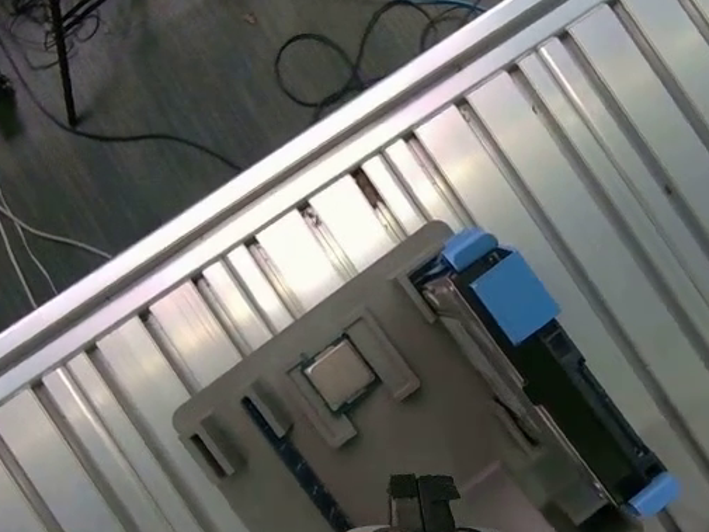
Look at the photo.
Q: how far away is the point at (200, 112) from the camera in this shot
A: Around 48.4 in.
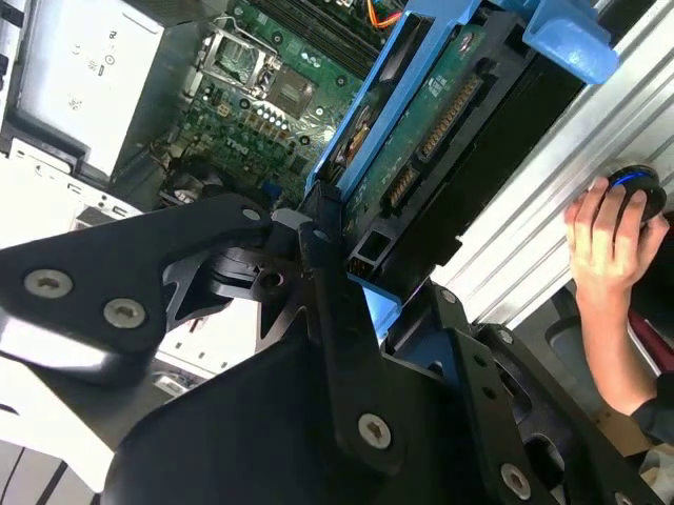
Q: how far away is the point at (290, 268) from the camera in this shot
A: Around 4.4 in.
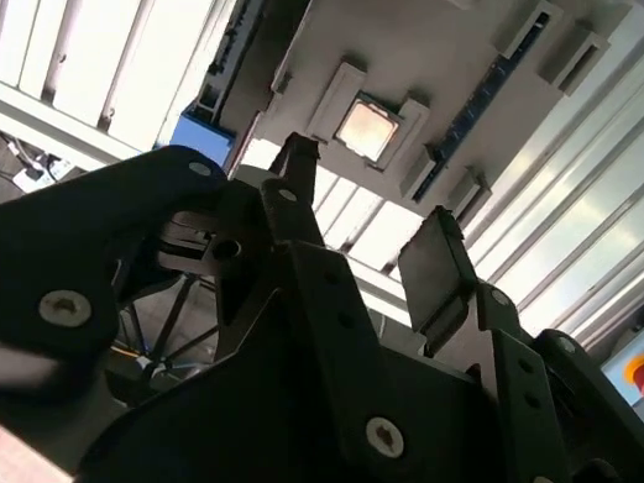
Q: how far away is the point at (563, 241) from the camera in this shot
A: Around 15.0 in.
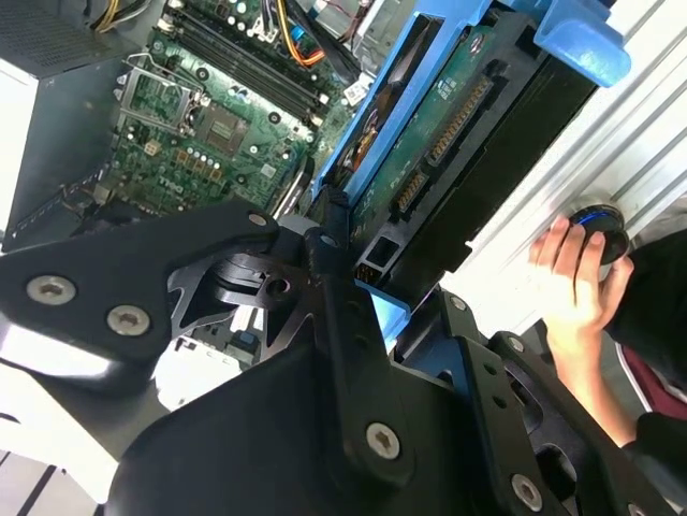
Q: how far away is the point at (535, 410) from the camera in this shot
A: Around 4.1 in.
